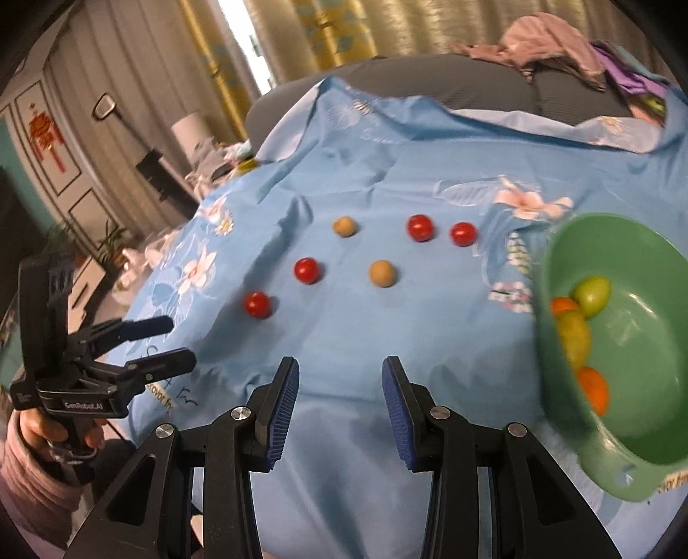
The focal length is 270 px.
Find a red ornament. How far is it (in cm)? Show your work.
Location: (419, 228)
Edge pixels: (406, 228), (434, 228)
Span in the image = 434 - 406 = 28 px
Actual span ≈ 3.0 cm
Distance from the camera = focal length × actual span / span in the image = 270 × 3.0 / 28 = 28.9 cm
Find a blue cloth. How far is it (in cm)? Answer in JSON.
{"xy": [381, 161], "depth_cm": 40.1}
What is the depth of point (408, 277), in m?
0.25
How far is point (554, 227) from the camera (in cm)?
21.9
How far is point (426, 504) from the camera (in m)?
0.12
